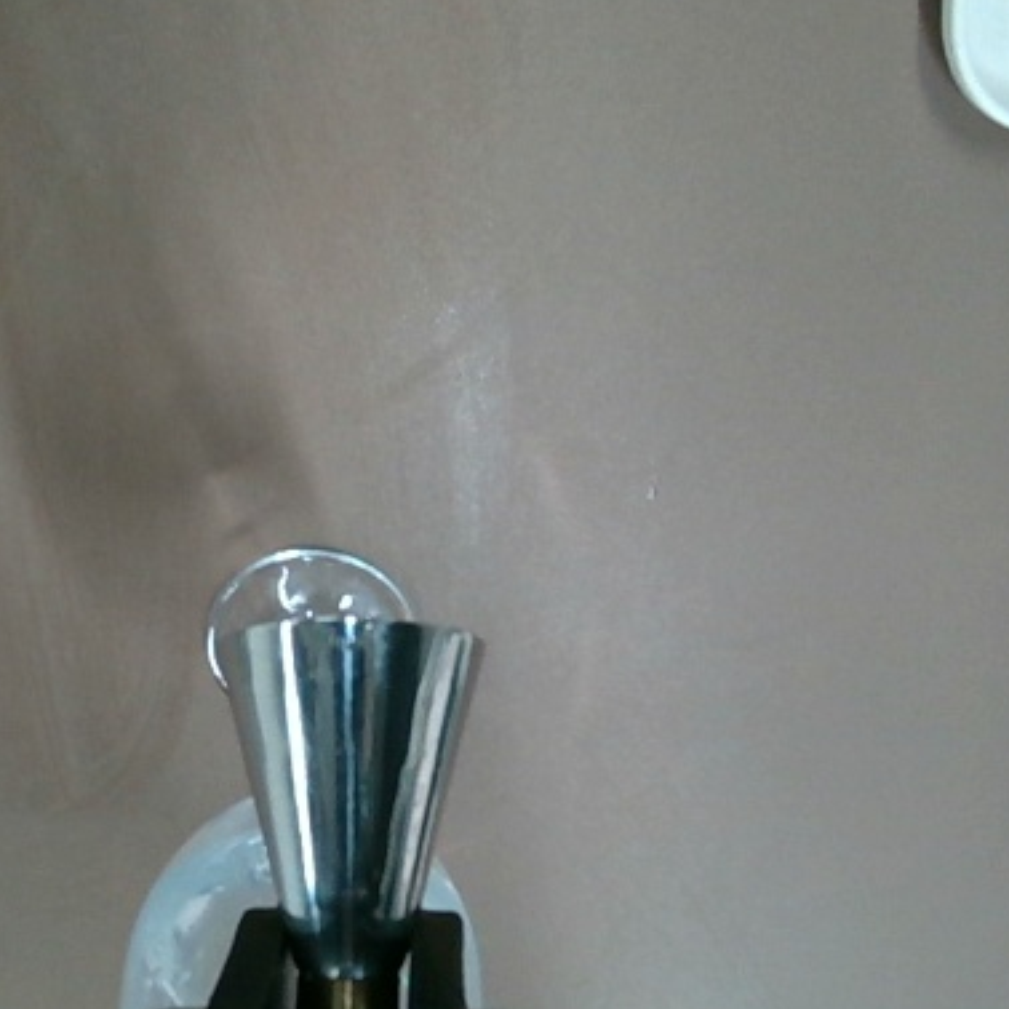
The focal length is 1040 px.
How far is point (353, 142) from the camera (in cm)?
27.0
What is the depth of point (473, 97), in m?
0.267
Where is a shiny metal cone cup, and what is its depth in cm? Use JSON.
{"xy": [348, 706], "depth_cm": 14.1}
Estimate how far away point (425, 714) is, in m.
0.145
